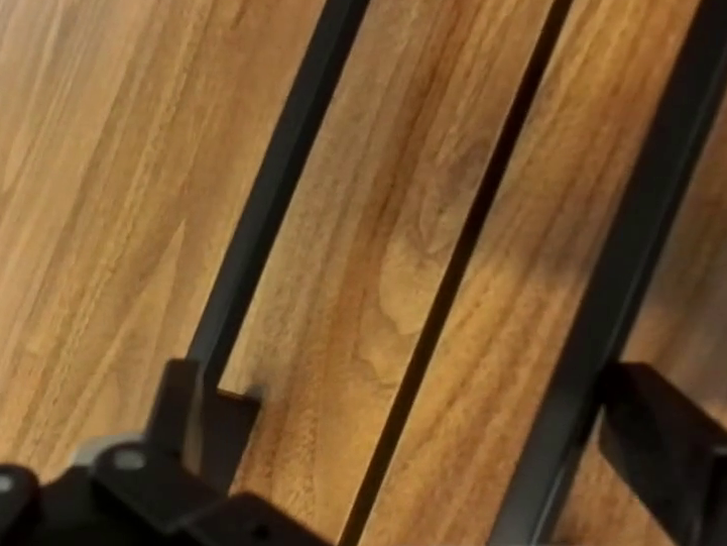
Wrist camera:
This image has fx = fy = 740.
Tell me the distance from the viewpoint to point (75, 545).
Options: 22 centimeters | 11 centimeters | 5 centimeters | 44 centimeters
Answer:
11 centimeters
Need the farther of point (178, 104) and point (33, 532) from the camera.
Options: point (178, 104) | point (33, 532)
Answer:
point (178, 104)
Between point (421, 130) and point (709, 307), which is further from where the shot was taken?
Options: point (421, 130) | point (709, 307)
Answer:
point (421, 130)
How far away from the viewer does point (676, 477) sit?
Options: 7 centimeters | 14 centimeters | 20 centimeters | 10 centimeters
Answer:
14 centimeters
